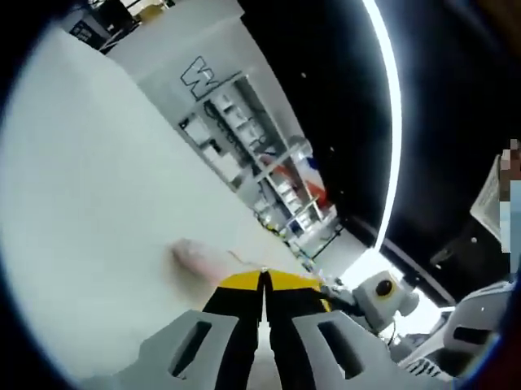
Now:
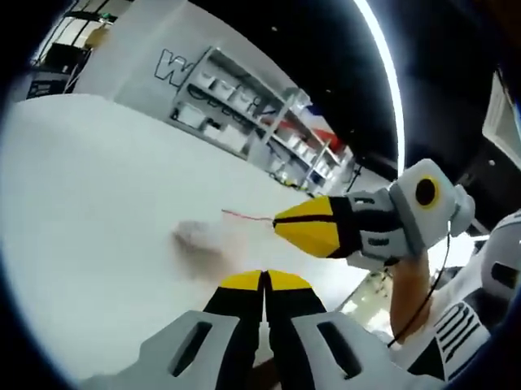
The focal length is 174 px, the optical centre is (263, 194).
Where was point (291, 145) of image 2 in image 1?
[280, 190]
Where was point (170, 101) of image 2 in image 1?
[185, 109]
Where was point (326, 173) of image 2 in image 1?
[306, 225]
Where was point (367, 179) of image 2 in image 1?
[345, 240]
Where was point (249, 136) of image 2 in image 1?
[244, 169]
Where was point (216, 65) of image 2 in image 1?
[239, 91]
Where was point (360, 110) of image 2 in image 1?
[356, 174]
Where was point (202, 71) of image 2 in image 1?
[223, 92]
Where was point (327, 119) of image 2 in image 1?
[322, 174]
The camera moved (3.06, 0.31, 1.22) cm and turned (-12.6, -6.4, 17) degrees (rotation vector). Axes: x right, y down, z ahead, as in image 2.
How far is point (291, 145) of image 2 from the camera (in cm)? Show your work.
In image 1: (280, 190)
Lens distortion: small
Without the rotation = (280, 190) rotated by (12.6, 6.4, -17) degrees = (293, 143)
Shift in x = 293 - 291 = 2 px, too small to triangulate
Depth ≈ 333.2 cm
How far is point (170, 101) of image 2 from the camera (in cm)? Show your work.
In image 1: (185, 109)
Lens distortion: too large to triangulate
Depth ≈ 206.6 cm
